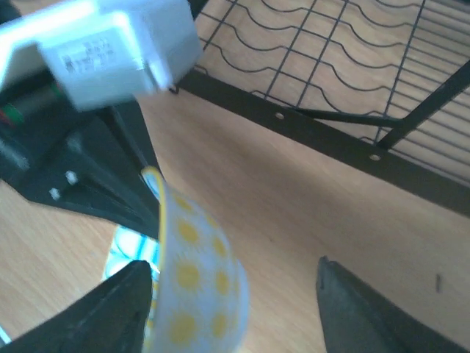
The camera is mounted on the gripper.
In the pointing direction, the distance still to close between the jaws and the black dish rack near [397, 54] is 32.2 centimeters.
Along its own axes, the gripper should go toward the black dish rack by 20.5 centimeters to the right and 5.1 centimeters up.
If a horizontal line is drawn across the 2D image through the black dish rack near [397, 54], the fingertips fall below it.
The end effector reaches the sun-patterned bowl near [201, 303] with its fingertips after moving 1.1 centimeters to the left, 0.9 centimeters down and 0.3 centimeters back.
